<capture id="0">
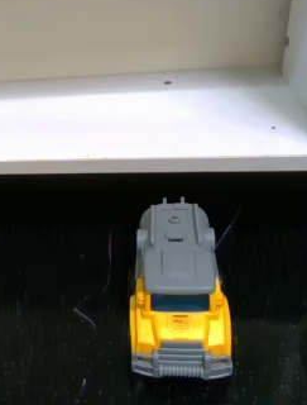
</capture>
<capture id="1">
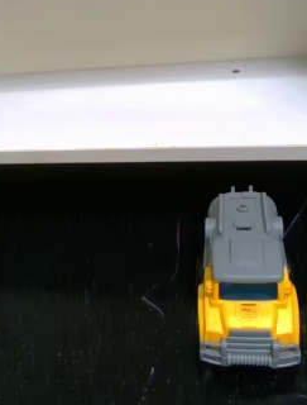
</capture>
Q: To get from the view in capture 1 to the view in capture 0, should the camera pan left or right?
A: right
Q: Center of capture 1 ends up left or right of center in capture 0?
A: left
